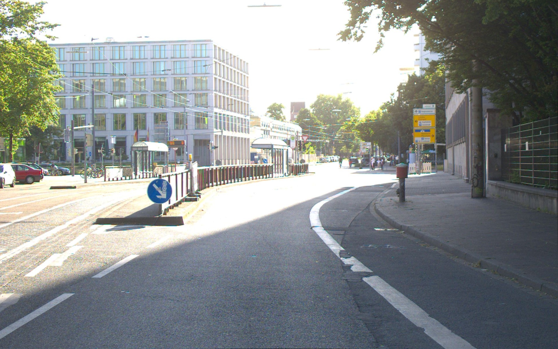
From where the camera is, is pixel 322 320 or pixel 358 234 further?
pixel 358 234

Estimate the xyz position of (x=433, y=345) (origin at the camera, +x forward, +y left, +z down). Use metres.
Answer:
(8.56, -1.34, 1.49)

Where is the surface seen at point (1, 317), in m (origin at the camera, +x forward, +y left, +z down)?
(9.75, 2.70, 1.42)

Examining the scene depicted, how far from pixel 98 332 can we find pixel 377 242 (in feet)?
36.7

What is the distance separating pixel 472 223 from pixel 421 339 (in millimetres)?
13857

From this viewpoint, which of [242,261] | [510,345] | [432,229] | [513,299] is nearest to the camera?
[510,345]

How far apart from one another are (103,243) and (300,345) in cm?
992

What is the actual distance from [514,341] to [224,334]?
8.40 feet

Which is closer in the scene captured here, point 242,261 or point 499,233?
point 242,261

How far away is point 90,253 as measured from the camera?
1578 cm

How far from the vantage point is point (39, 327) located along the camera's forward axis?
8.96 meters

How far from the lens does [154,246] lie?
1716 centimetres

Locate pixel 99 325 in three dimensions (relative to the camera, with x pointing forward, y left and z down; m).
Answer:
(9.22, 1.65, 1.41)

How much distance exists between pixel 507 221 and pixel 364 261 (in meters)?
7.70

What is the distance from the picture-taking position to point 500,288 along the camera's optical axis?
12.5 m

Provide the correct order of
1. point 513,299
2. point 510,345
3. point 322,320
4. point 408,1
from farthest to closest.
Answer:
point 408,1 > point 513,299 > point 322,320 > point 510,345

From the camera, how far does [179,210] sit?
994 inches

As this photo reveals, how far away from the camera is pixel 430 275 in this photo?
13.8 metres

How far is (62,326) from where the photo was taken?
9073mm

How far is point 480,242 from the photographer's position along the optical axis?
58.1 feet

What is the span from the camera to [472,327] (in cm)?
944

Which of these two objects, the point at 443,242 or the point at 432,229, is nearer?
the point at 443,242

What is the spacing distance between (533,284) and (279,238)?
7.71 meters
